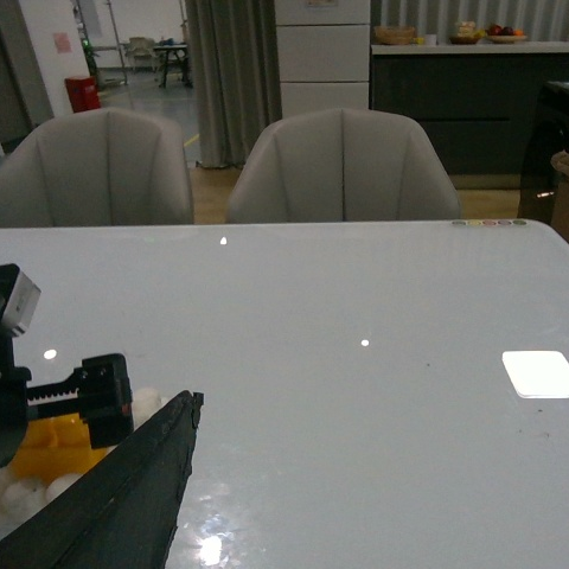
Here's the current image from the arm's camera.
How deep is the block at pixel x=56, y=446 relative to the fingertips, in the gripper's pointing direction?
16.8 centimeters

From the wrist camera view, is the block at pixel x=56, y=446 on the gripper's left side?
yes

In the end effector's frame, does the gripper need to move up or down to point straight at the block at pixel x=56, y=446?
down

